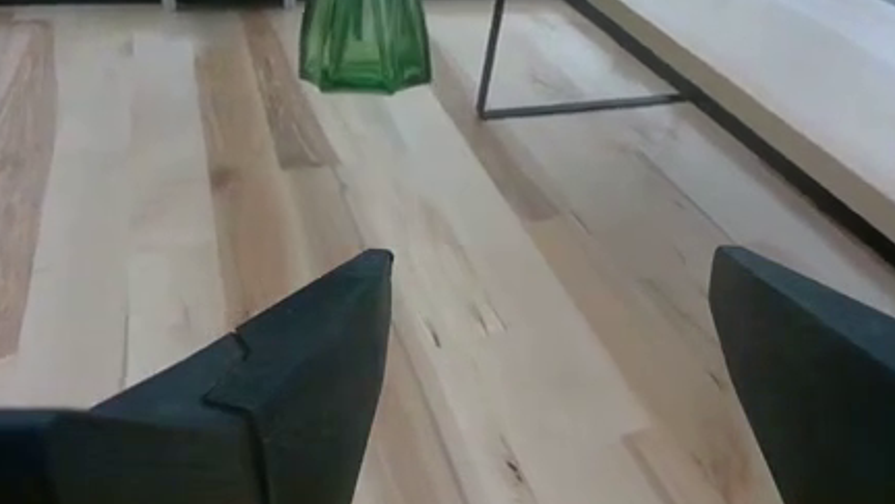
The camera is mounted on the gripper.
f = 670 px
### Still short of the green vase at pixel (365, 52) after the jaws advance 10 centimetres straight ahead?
Yes.

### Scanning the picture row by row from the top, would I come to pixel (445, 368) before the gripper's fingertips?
No.

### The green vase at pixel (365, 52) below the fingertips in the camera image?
No.

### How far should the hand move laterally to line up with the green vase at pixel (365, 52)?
70 millimetres left or so.

